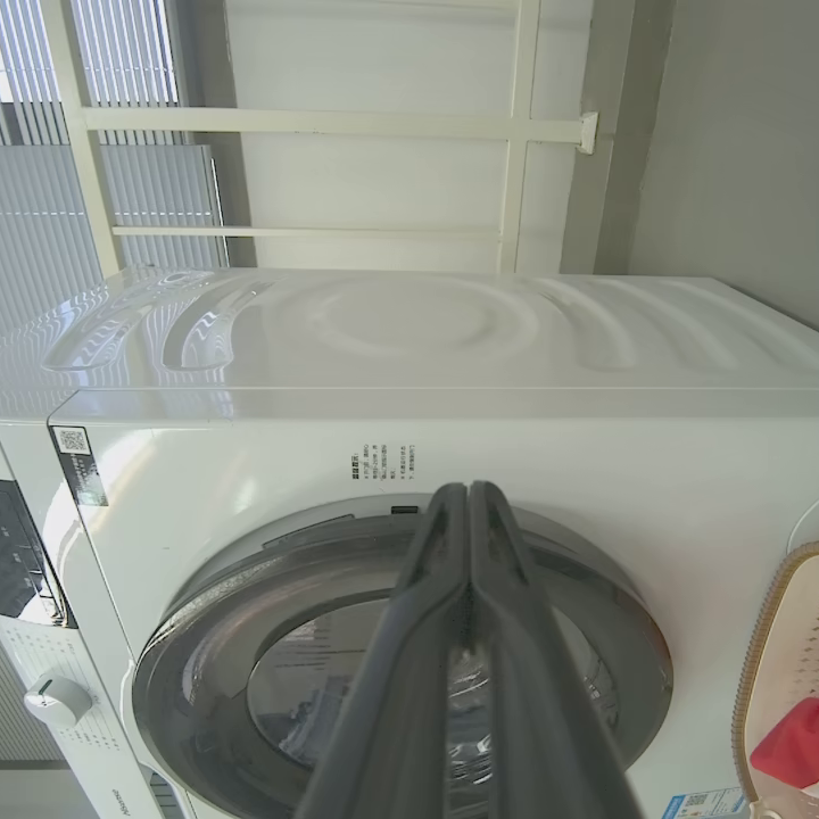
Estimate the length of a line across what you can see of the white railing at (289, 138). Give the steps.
Physical span ≈ 87.2 cm
Edge pixels: (68, 138), (593, 138)
Apparent span = 593 - 68 = 525 px
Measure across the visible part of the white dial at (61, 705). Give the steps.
Physical span ≈ 4.9 cm
Edge pixels: (36, 682), (78, 720)
Apparent span = sqrt((78 - 36)^2 + (720 - 682)^2) = 57 px
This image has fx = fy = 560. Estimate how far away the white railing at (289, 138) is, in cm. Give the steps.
Distance = focal length * physical span / apparent span = 560 * 87.2 / 525 = 93.0 cm
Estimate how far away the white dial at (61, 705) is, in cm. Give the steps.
Distance = focal length * physical span / apparent span = 560 * 4.9 / 57 = 48.1 cm
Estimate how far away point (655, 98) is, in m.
0.941
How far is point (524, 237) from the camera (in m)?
1.136
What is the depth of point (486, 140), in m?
1.039
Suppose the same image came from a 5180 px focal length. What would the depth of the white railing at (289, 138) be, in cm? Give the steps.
Distance = focal length * physical span / apparent span = 5180 * 87.2 / 525 = 860.4 cm
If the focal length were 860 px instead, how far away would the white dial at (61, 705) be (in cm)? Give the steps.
Distance = focal length * physical span / apparent span = 860 * 4.9 / 57 = 73.9 cm
